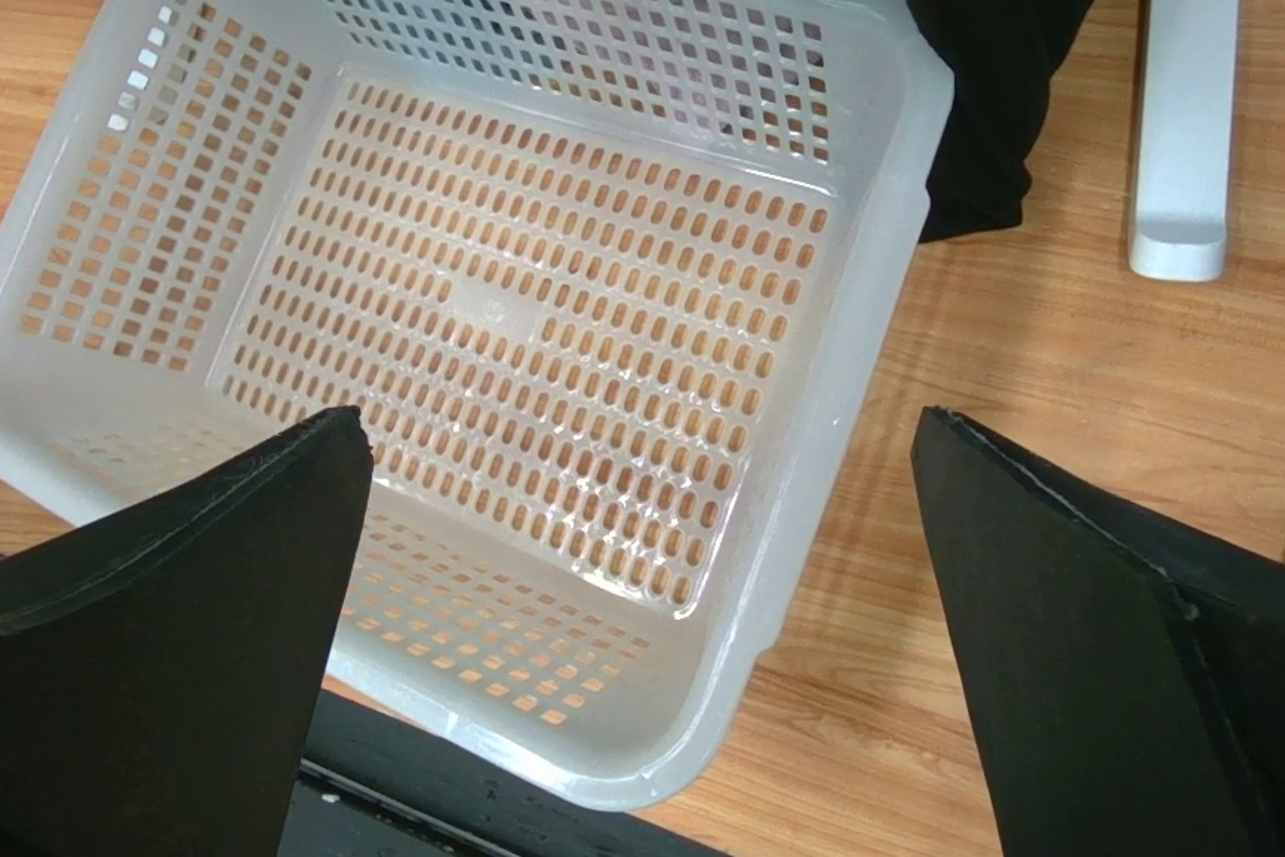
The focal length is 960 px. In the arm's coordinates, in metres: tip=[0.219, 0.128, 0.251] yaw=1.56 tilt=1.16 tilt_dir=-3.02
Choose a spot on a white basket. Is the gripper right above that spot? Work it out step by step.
White basket: pixel (472, 184)
Where the gripper would land: (781, 495)
Offset right in the picture ≈ -0.156 m
Offset up in the picture ≈ 0.156 m
Picture right, in the arm's axes = (cos(yaw), sin(yaw)) = (cos(1.56), sin(1.56)) = (0.011, 1.000)
Picture up, in the arm's axes = (-sin(yaw), cos(yaw)) = (-1.000, 0.011)
Move = offset right × picture right + offset up × picture up = -0.156 × (0.011, 1.000) + 0.156 × (-1.000, 0.011) = (-0.158, -0.154) m
New position = tip + move = (0.219, 0.128) + (-0.158, -0.154) = (0.061, -0.026) m
Distance to move = √((-0.158)² + (-0.154)²) = 0.221 m
Lined up (within 0.02 m)? 0.221 ≥ 0.02, so no
